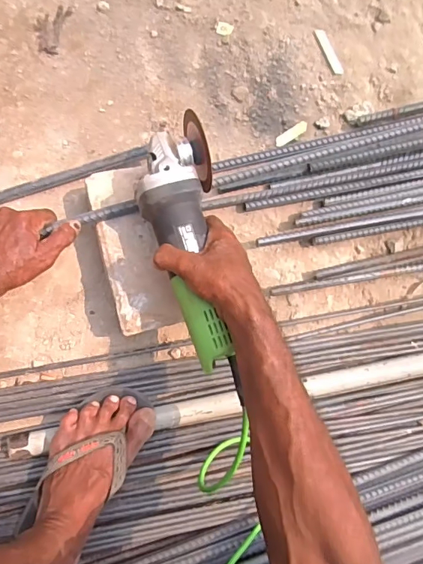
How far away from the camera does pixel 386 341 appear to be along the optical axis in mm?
673

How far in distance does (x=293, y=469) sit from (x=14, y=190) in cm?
49.7

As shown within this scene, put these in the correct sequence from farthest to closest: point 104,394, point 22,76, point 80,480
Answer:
point 22,76 > point 104,394 > point 80,480

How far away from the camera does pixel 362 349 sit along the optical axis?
2.182 feet

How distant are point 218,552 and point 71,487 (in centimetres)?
22.1

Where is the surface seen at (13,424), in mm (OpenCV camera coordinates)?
(-269, 194, 593)

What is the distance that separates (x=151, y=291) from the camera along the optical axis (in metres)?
0.556

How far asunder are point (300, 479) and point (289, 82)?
566 millimetres

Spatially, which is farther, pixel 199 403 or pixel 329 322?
pixel 329 322

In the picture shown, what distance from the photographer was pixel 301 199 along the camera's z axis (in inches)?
25.85

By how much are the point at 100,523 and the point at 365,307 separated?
49.0 centimetres

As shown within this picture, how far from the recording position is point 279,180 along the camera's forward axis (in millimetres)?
659

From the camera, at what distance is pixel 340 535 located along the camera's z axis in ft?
1.044

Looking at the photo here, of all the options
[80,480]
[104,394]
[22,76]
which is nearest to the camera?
[80,480]

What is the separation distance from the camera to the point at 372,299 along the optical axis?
692 millimetres

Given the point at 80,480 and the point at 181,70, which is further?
the point at 181,70

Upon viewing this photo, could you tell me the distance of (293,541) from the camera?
0.332m

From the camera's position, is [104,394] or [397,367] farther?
[397,367]

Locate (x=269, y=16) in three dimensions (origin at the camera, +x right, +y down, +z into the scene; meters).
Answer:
(0.088, -0.400, 0.658)

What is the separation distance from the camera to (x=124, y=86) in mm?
643

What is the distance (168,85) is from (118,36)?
0.104 metres

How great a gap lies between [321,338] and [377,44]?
45.9cm

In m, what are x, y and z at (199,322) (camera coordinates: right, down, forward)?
(-0.012, 0.043, 0.464)
